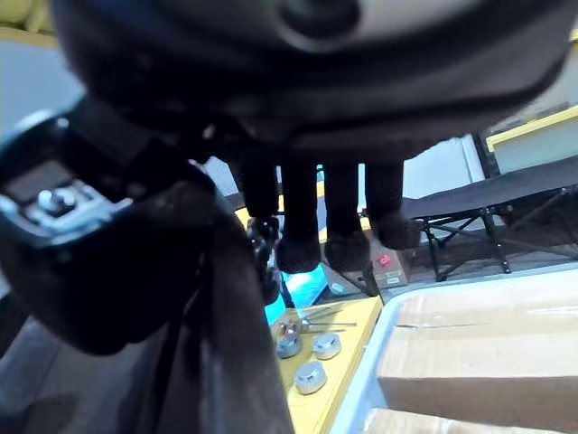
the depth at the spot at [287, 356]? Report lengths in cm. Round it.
Approximately 103 centimeters.
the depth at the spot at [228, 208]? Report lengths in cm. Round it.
Approximately 8 centimeters.
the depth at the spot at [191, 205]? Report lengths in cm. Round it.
Approximately 6 centimeters.
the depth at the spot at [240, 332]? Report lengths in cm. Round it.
Approximately 7 centimeters.
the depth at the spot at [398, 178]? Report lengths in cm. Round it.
Approximately 9 centimeters.
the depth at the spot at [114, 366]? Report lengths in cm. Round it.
Approximately 6 centimeters.
